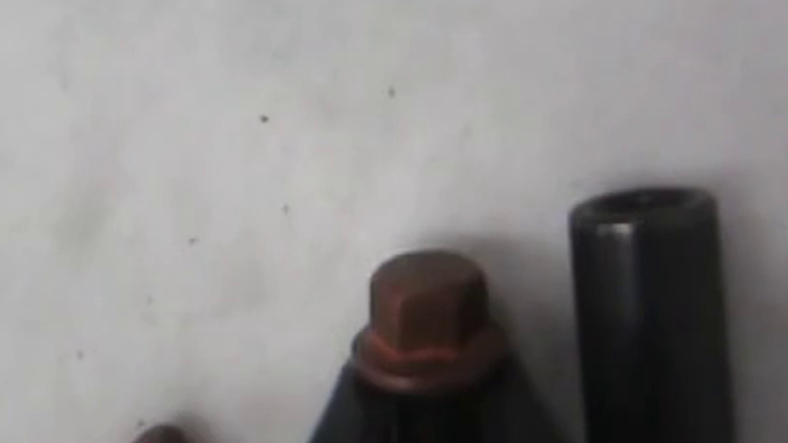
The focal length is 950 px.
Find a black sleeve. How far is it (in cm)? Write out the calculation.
Pixel: (653, 350)
Opposite edges: (585, 403), (732, 390)
Size in pixels = √((732 − 585)² + (403 − 390)²) = 148 px
Actual size ≈ 1.6 cm
Depth = focal length × actual size ÷ size in pixels = 950 × 1.6 ÷ 148 = 10.3 cm
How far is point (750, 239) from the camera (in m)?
0.111
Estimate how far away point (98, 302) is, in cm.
13.0
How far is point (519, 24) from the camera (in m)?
0.115
